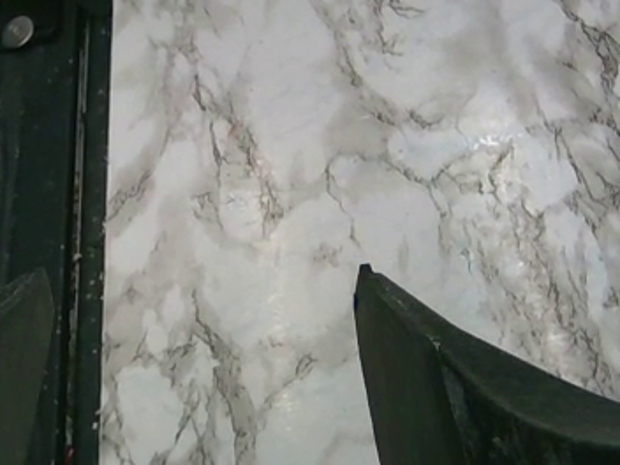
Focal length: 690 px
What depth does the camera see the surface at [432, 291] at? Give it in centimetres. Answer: Roughly 36.7 centimetres from the viewpoint.
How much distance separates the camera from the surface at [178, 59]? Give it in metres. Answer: Roughly 0.467 metres from the viewpoint.
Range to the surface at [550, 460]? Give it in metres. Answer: 0.065 metres from the camera.
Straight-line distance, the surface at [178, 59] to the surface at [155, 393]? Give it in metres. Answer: Roughly 0.225 metres.
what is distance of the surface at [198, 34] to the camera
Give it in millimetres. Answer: Roughly 469 millimetres from the viewpoint.
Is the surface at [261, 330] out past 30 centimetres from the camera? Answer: Yes.
